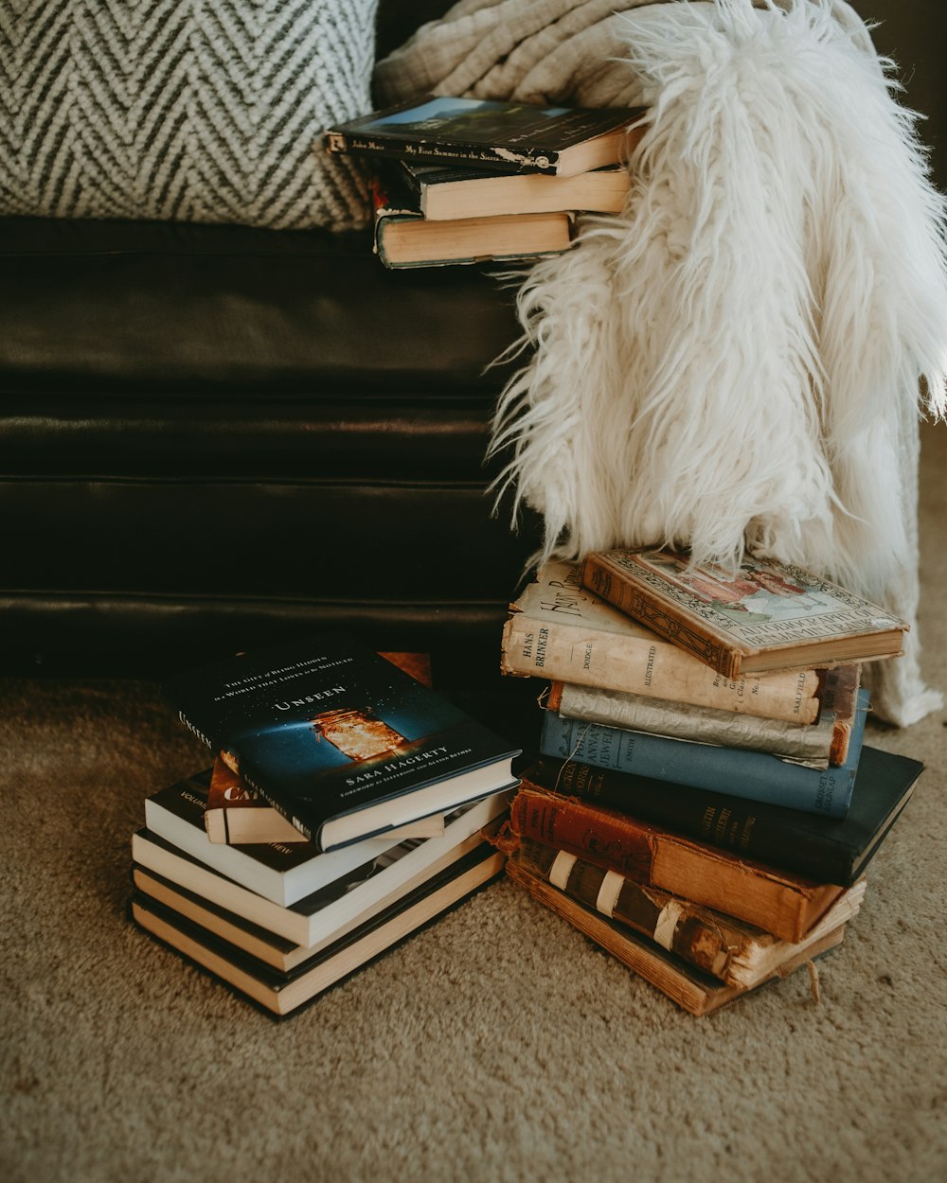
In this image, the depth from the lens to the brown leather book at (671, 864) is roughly 85.2 cm.
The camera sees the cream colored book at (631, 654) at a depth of 88.0 cm.
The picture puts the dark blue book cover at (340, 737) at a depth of 85.6 cm.
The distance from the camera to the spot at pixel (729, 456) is 93.4 cm.
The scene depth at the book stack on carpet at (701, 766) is 87.2 cm.
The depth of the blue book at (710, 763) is 87.1 cm.
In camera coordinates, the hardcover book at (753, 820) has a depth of 84.3 cm.
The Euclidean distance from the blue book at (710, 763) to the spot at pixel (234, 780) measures 29.3 cm.
